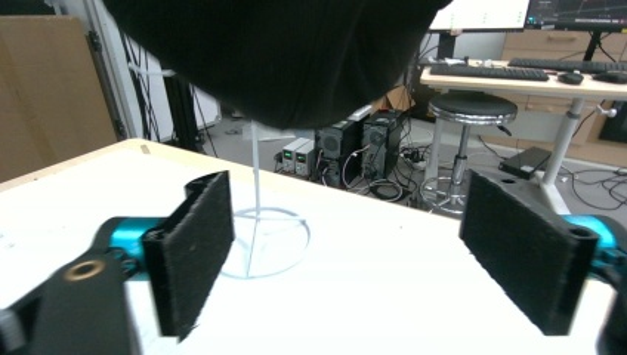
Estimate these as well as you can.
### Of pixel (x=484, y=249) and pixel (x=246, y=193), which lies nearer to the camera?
Pixel (x=484, y=249).

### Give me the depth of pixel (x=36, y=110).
1557 mm.

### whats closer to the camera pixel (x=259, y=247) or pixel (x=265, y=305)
Pixel (x=265, y=305).

